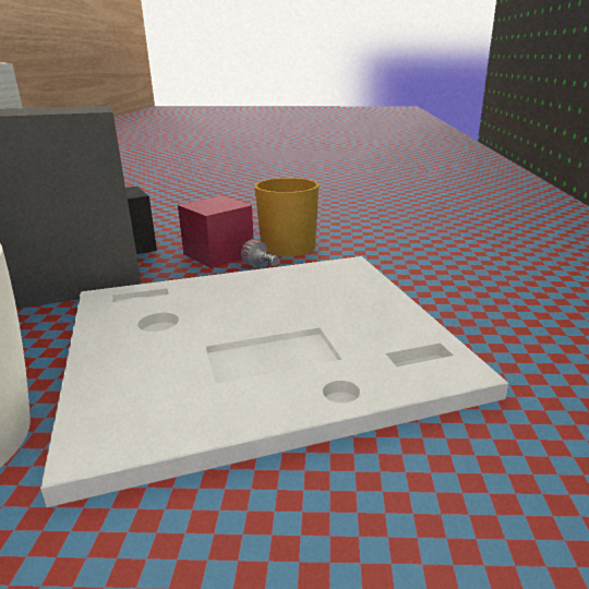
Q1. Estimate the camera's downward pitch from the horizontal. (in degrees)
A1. 25 deg

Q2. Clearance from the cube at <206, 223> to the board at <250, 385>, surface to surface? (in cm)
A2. 3.5 centimeters

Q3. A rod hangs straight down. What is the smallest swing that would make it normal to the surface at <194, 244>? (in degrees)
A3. 90 deg

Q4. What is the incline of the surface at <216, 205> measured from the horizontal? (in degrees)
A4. 0 deg

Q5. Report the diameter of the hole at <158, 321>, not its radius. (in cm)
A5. 2.2 centimeters

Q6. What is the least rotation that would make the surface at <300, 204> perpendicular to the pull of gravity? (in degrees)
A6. 87 deg

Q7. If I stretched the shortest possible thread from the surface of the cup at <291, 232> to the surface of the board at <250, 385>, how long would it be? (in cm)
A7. 3.8 centimeters

